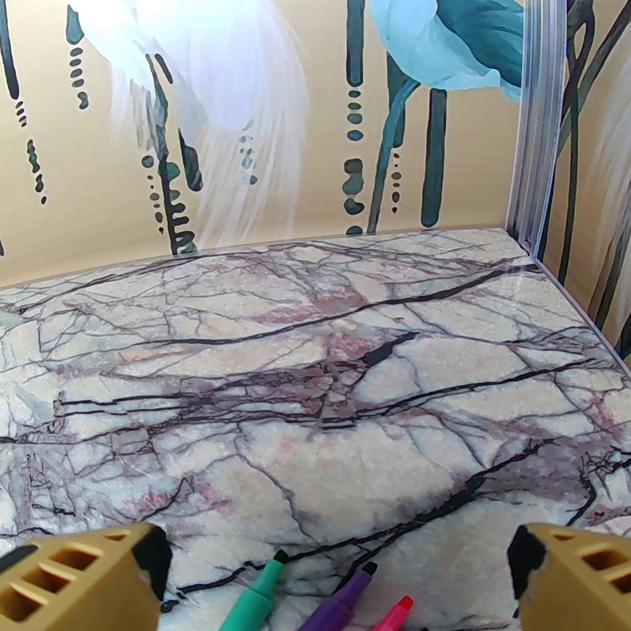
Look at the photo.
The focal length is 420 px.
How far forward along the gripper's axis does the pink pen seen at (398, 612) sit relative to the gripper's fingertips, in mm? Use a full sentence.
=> Moving straight along its axis, the tool tip reaches the level of the pink pen seen at (398, 612) after 10 millimetres.
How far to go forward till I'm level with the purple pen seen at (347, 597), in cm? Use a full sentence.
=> Counting only the direction the gripper points, the purple pen seen at (347, 597) is ahead of the jaw tips by 1.9 centimetres.
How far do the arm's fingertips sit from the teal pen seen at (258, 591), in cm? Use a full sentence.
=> The teal pen seen at (258, 591) lies roughly 9.9 centimetres from the fingertips.
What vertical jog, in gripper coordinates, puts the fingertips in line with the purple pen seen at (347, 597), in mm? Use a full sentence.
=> For the arm to point straight at the purple pen seen at (347, 597), its up/down shift in the gripper's frame is 89 millimetres down.
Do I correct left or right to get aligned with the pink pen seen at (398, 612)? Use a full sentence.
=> The side of the gripper that the pink pen seen at (398, 612) is on is the right.
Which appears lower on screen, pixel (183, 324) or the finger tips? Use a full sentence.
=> In the image, the finger tips appear lower than pixel (183, 324).
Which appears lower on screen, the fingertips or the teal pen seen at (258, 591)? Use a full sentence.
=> In the 2D image, the teal pen seen at (258, 591) appears lower than the fingertips.
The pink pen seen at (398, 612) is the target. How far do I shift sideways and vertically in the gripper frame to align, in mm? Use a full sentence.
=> The in-plane displacement from the gripper axis to the pink pen seen at (398, 612) amounts to 22 millimetres right and 91 millimetres down.
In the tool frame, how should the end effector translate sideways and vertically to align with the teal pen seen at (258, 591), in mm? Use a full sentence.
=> To center the teal pen seen at (258, 591) on the tool axis, the gripper moves 39 millimetres left and 89 millimetres down.
